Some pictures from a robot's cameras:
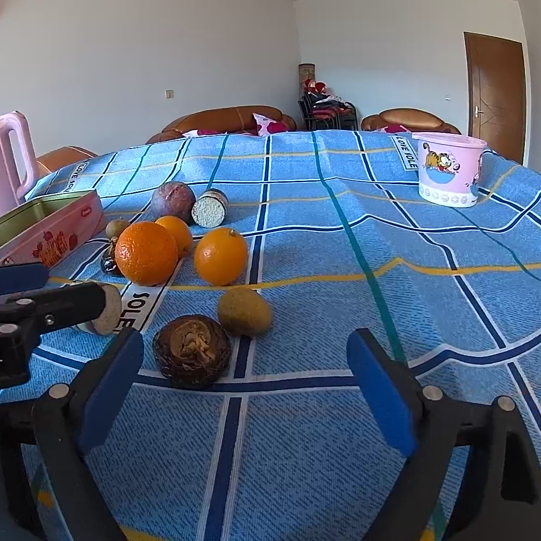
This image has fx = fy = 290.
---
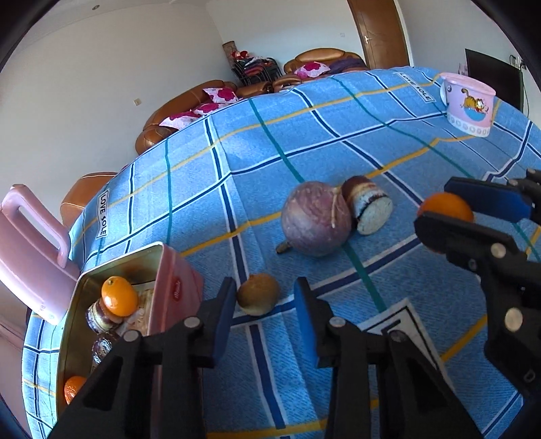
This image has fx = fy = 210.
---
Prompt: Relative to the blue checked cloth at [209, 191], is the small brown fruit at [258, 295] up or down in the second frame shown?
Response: Down

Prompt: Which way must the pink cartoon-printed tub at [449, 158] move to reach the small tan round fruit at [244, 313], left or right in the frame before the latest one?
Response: Left

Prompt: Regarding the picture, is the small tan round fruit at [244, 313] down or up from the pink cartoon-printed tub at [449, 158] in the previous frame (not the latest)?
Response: Down

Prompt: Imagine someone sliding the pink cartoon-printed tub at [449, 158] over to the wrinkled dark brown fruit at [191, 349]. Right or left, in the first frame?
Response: Left

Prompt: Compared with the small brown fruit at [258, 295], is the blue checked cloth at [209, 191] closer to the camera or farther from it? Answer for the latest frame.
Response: Farther

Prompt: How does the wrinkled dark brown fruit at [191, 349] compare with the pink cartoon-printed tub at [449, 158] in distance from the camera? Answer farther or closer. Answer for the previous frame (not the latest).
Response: Closer

